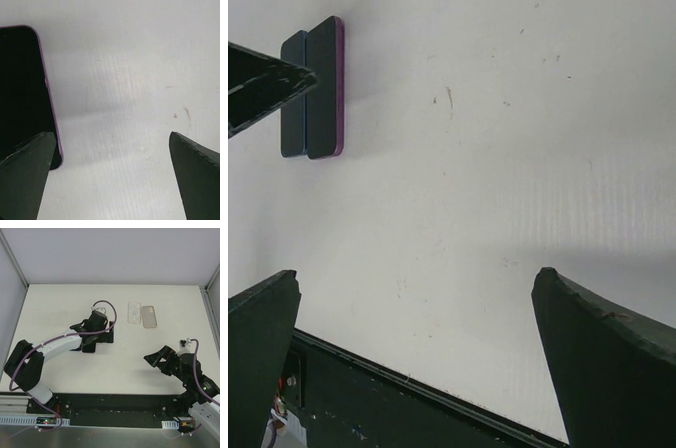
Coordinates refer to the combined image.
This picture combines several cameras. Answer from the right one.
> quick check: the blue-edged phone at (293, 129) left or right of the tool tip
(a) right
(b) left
b
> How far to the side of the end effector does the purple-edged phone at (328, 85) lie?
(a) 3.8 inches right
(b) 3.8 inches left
b
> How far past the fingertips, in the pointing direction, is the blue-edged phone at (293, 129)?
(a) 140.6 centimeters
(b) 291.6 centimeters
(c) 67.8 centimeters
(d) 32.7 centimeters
d
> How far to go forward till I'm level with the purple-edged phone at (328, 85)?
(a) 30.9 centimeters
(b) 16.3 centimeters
a
